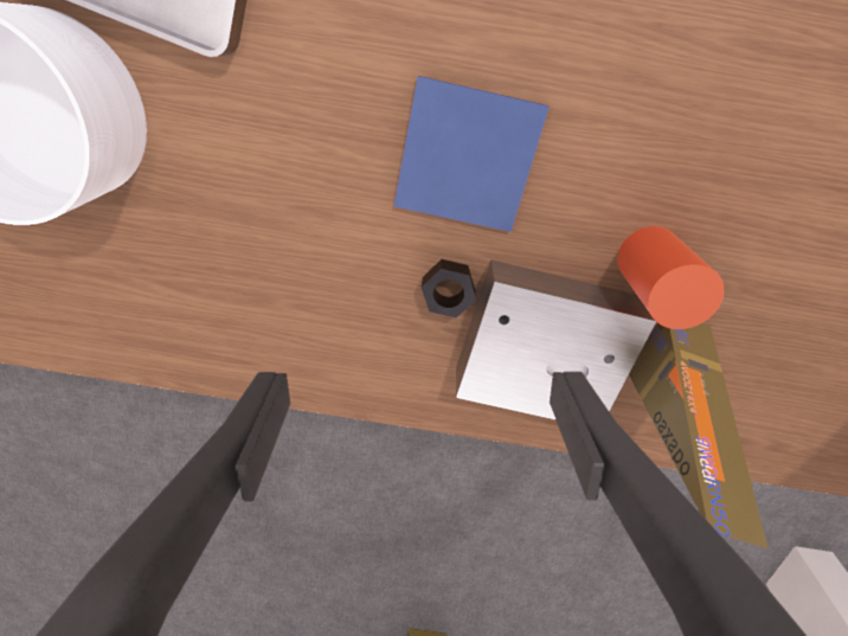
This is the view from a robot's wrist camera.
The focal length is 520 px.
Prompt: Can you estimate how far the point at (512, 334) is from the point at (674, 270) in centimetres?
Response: 12.0 cm

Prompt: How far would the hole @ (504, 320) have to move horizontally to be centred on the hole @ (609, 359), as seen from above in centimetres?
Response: 8.8 cm

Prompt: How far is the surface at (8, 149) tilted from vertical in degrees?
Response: 89°

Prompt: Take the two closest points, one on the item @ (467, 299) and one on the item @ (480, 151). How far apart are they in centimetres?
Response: 3.5 cm

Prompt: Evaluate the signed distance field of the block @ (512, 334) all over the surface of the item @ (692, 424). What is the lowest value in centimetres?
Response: 1.9 cm

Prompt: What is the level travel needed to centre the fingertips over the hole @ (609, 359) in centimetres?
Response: 18.9 cm

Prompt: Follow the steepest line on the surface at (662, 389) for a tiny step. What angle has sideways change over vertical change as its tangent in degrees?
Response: 0°

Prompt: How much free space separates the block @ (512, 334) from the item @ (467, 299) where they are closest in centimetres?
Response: 0.5 cm

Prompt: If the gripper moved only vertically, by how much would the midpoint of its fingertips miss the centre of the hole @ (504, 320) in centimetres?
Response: 11.5 cm

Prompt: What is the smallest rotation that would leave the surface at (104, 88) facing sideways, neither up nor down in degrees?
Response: 1°

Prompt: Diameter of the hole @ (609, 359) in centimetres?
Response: 0.8 cm

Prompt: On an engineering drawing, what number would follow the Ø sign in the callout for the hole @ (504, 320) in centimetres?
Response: 0.9 cm

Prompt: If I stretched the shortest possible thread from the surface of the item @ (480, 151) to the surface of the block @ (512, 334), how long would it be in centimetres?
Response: 2.7 cm

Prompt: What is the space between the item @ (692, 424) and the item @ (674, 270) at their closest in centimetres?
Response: 3.0 cm

